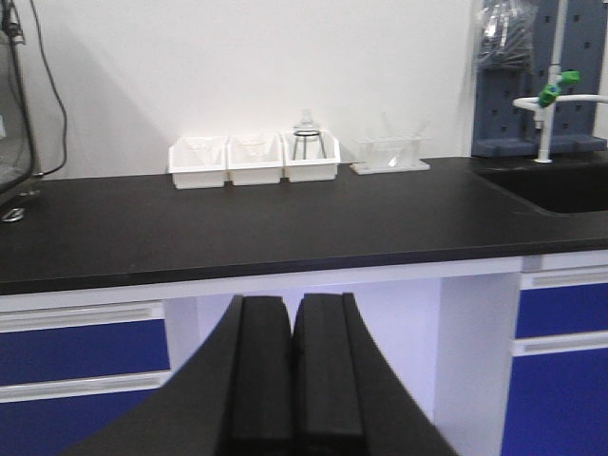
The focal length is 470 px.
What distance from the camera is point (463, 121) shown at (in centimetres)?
150.4

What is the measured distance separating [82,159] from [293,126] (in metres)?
0.651

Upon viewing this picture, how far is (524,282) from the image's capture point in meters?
0.884

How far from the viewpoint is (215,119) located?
1439 millimetres

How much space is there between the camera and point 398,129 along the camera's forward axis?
58.87 inches

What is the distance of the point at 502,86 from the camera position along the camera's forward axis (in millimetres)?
1448

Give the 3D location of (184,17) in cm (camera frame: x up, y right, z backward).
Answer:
(53.7, -30.6, -133.5)

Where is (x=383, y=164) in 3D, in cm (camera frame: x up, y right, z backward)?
(12.6, 26.4, -138.4)

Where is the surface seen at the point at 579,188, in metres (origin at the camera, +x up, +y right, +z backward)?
(0.056, 0.824, -1.372)

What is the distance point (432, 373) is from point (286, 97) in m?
0.916

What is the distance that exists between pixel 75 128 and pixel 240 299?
1469 mm

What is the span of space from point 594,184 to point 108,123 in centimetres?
143.3

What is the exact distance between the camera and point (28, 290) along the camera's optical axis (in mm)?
781

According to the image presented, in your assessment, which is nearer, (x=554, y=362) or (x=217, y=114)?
(x=554, y=362)

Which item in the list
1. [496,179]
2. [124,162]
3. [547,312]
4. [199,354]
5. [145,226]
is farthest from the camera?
[124,162]

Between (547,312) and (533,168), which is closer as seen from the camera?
(547,312)

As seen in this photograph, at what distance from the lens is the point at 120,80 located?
1380 mm

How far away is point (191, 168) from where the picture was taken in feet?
4.107

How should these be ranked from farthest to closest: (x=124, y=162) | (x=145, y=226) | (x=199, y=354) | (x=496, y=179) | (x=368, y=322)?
(x=124, y=162) > (x=496, y=179) > (x=368, y=322) > (x=145, y=226) > (x=199, y=354)

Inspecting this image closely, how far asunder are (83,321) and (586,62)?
1535mm

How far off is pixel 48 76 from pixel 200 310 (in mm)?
799

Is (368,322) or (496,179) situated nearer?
(368,322)

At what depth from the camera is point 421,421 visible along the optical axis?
74 millimetres
